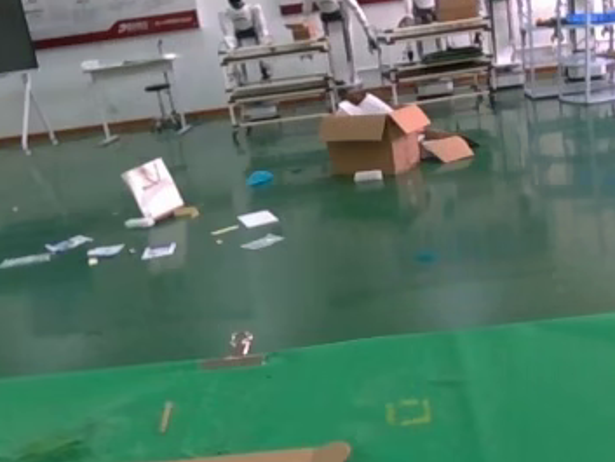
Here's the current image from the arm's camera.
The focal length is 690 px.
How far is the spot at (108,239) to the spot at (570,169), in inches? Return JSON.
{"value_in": 114.7}
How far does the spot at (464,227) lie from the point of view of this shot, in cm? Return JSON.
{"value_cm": 355.7}
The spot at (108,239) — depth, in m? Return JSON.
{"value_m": 4.163}
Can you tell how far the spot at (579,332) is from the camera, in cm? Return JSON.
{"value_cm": 70.0}
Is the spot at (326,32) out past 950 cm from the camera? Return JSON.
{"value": false}
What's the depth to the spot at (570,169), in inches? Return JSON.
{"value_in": 169.8}
